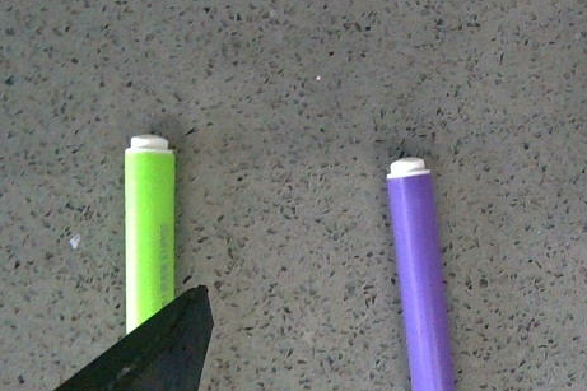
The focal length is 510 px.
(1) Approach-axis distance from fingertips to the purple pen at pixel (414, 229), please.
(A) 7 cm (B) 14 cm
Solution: (A)
